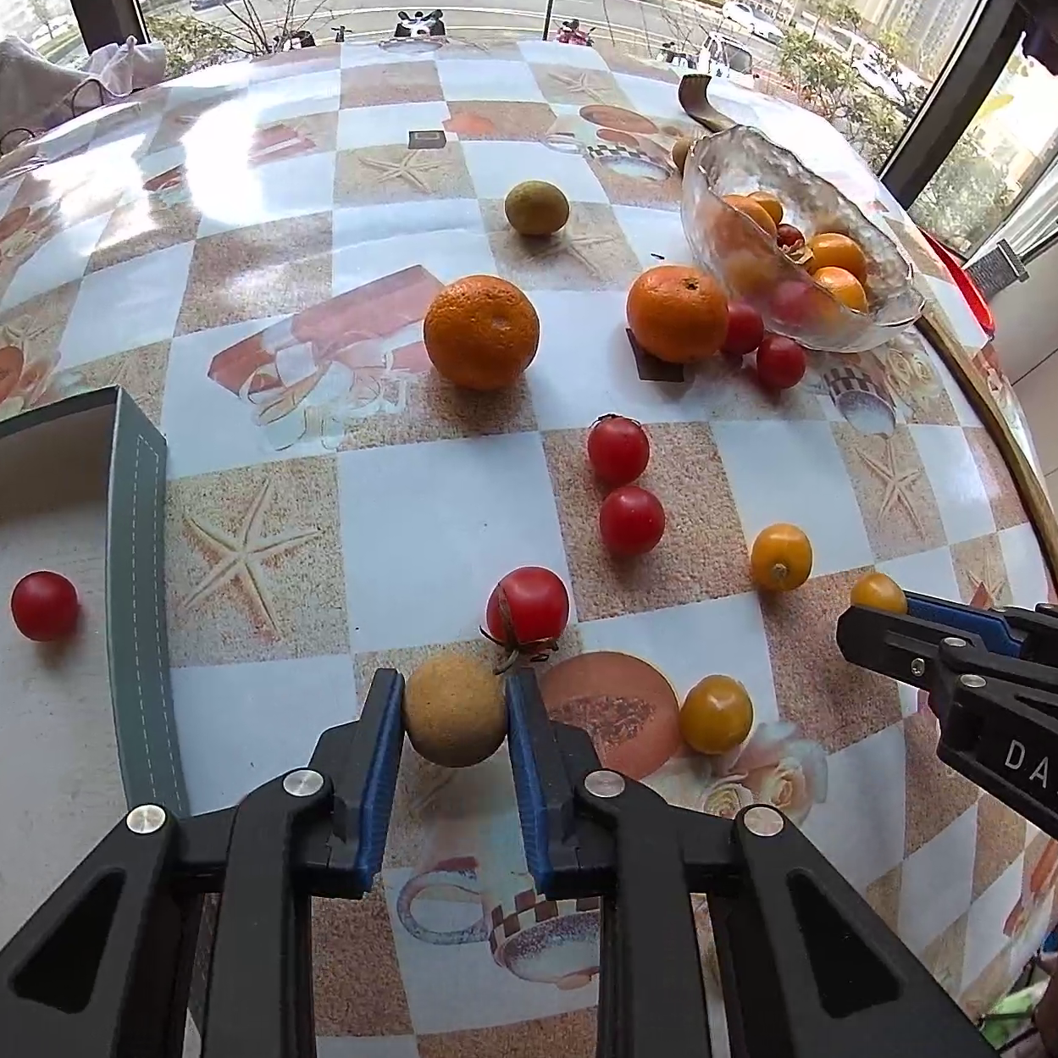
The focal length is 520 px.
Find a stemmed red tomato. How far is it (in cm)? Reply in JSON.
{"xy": [529, 608], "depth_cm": 13.5}
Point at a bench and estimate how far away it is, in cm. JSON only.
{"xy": [443, 505], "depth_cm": 16.1}
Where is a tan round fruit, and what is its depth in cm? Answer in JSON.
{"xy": [456, 710], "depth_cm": 11.1}
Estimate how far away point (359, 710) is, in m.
0.143
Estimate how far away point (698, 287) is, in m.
0.155
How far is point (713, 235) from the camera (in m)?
0.166
